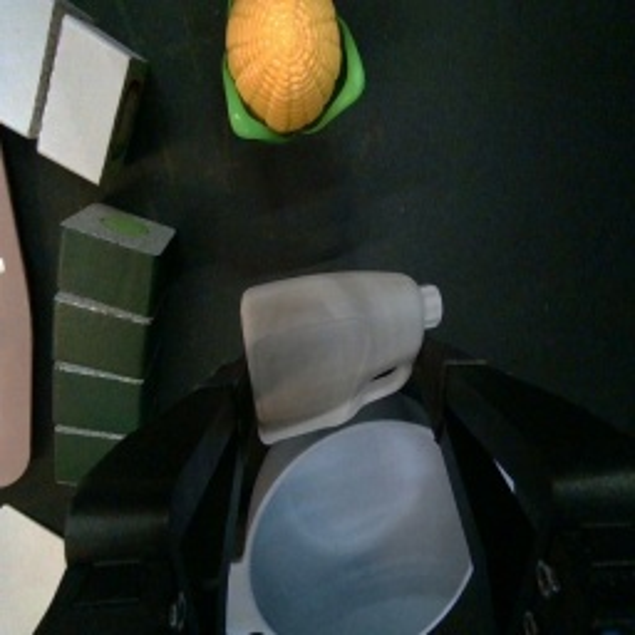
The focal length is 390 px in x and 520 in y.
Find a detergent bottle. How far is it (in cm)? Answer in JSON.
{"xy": [336, 355], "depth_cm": 12.2}
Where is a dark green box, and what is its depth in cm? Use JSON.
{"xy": [112, 336], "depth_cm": 15.9}
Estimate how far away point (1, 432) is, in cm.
19.4
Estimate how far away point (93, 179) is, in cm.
14.1
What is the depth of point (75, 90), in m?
0.132
